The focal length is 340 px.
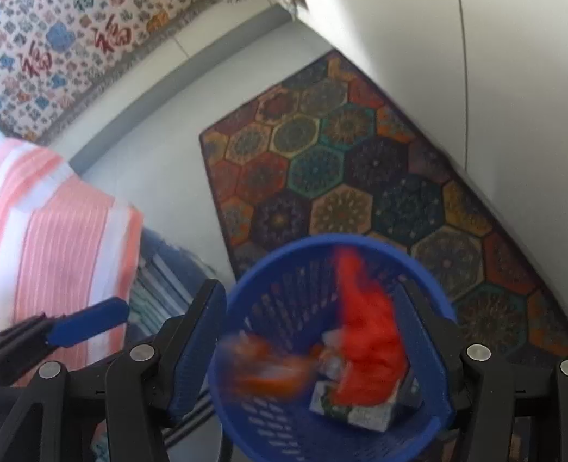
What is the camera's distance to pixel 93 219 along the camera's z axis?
0.30m

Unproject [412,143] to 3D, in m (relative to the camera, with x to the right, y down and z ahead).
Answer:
(0.255, -0.170, 0.611)

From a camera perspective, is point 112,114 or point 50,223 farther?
point 112,114

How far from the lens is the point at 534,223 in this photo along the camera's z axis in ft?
1.04

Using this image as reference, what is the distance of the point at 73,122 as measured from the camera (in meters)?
0.93

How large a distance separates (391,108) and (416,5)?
1.311ft

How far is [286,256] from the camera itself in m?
0.34

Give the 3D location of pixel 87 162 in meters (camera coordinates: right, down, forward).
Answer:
(-0.744, -0.238, 1.082)

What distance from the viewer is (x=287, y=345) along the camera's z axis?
44.9cm

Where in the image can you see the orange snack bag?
(266, 368)

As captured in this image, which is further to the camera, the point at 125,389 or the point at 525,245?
the point at 525,245

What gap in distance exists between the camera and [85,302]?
266 mm

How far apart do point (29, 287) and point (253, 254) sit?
0.47 metres

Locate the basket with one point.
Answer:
(361,455)

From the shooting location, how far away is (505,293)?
429 mm

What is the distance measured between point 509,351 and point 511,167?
11.00 inches

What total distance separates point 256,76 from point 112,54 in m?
0.46

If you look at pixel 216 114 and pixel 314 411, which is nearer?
pixel 314 411

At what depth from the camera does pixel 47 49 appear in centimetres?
69.8
